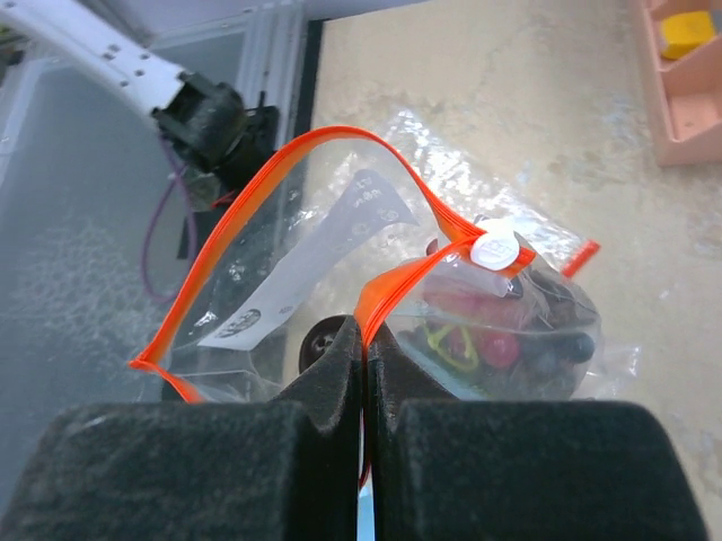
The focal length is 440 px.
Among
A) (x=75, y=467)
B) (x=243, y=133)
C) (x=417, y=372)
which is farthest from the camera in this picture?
(x=243, y=133)

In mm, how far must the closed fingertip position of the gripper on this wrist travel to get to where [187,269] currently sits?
462

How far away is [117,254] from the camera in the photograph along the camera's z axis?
594 mm

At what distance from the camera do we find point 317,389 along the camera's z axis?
3.33 inches

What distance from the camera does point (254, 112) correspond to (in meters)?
0.60

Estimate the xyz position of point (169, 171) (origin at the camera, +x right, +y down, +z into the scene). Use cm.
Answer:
(-27.9, -14.7, 61.8)

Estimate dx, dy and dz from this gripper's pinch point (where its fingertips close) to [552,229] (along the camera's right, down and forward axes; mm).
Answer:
(188, -64, 300)

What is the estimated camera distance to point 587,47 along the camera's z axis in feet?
1.66

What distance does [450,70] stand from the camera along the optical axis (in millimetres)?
550

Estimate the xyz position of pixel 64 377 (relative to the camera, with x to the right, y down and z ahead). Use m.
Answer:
(-0.383, 0.127, 0.552)

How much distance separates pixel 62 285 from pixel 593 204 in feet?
2.21

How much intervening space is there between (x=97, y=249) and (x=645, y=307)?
0.67 m

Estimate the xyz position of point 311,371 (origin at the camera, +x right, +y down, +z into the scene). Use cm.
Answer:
(-1.2, 2.0, 9.5)

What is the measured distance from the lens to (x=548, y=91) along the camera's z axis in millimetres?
502

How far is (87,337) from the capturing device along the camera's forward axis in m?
0.56

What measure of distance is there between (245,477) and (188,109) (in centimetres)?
48.5

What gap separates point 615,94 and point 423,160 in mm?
219

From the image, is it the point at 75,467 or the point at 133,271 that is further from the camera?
the point at 133,271

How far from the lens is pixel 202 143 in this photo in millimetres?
449

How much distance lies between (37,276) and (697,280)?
31.63 inches

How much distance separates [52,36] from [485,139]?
442 mm

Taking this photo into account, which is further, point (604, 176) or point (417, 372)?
point (604, 176)

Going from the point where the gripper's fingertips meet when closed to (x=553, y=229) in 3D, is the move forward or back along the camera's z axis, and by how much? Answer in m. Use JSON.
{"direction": "forward", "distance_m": 0.300}

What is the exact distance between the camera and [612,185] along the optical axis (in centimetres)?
44.8

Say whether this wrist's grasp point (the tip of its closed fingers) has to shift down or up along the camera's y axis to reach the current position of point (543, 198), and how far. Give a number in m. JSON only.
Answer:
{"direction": "up", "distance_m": 0.097}

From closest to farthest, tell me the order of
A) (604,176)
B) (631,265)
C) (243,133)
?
(631,265), (604,176), (243,133)

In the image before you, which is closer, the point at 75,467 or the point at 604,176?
the point at 75,467
